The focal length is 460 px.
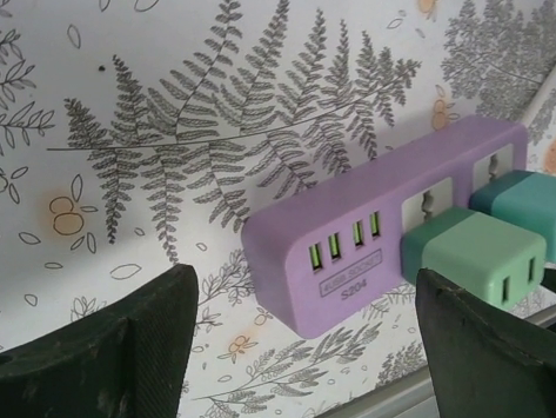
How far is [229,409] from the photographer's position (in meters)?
0.215

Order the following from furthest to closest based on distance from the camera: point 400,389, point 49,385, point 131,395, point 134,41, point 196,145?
point 400,389 > point 196,145 > point 134,41 > point 131,395 > point 49,385

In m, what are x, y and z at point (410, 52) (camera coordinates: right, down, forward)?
(0.063, -0.074, 0.215)

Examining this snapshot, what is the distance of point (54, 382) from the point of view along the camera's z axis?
0.225 feet

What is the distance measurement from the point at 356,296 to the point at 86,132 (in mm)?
122

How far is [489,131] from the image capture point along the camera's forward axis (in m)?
0.225

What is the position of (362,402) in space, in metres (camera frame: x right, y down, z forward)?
(0.052, 0.117, 0.275)

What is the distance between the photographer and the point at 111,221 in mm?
161

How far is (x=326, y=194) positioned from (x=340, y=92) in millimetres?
45

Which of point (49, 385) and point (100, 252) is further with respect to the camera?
point (100, 252)

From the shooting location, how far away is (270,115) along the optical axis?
0.183m

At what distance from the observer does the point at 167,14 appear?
15.2 centimetres

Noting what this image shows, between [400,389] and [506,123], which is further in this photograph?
[400,389]

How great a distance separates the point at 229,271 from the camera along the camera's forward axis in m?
0.194

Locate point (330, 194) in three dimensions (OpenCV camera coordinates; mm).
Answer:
(22, -6, 194)

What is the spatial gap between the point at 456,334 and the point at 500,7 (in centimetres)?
21.0

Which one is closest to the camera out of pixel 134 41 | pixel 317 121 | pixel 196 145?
pixel 134 41

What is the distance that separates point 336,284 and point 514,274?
0.069 metres

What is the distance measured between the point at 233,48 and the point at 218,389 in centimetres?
14.5

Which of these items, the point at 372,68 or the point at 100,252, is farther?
the point at 372,68

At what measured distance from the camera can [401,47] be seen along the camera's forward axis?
21.1 cm

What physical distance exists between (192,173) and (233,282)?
0.169 feet

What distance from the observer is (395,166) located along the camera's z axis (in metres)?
0.209
